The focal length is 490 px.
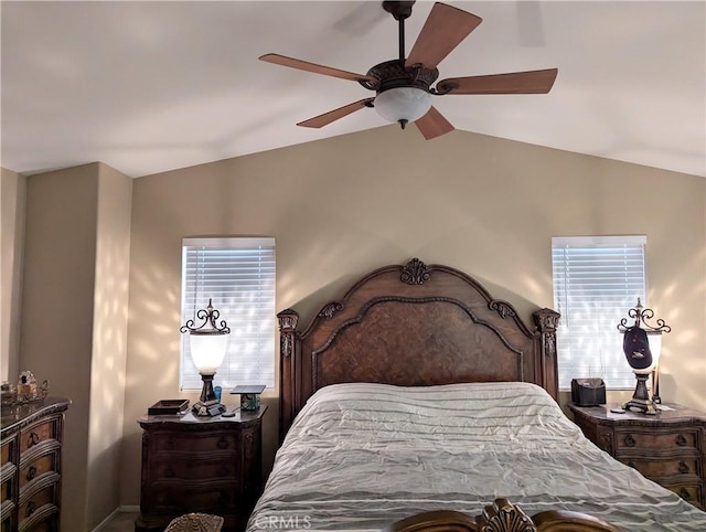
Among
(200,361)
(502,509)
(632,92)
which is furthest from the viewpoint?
(200,361)

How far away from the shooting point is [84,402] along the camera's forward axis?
3.13 m

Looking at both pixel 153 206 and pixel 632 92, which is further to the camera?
pixel 153 206

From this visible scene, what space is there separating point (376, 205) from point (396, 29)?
5.06 ft

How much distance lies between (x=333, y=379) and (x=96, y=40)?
2422 mm

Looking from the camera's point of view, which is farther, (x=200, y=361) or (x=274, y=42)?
(x=200, y=361)

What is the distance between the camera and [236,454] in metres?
3.10

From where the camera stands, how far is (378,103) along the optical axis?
186 cm

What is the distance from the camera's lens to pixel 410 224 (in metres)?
3.69

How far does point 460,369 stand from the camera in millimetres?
3451

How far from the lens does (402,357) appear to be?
346 cm

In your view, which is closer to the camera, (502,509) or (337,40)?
(502,509)

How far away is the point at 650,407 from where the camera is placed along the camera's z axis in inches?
124

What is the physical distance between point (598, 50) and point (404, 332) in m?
2.06

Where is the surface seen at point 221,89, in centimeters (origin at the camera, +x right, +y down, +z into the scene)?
(-72, -96, 267)

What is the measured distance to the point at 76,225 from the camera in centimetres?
325

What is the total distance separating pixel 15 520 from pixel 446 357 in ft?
8.43

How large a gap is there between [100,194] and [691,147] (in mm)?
3930

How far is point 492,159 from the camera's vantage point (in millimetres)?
3734

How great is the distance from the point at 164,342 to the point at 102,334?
1.55ft

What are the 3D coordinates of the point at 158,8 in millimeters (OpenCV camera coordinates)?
(-761, -1007, 1916)

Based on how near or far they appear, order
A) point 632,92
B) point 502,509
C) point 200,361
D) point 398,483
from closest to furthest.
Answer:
point 502,509
point 398,483
point 632,92
point 200,361

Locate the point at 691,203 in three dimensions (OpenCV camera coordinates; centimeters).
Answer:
(251, -46, 363)
